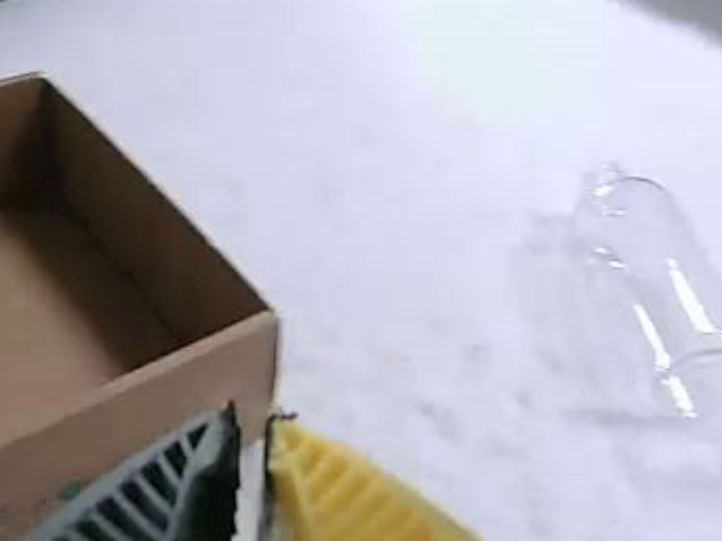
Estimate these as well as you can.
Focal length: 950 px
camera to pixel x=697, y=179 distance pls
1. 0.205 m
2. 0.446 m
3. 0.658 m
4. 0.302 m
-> 2.
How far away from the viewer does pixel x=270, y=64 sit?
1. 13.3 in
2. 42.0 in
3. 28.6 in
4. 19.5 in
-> 4.
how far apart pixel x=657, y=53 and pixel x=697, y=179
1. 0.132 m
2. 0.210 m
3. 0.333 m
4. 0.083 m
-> 1.
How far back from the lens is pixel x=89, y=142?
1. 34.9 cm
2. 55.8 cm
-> 1.
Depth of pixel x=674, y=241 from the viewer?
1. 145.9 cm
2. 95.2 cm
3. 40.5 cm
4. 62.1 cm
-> 3.
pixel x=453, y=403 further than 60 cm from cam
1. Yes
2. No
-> 2.
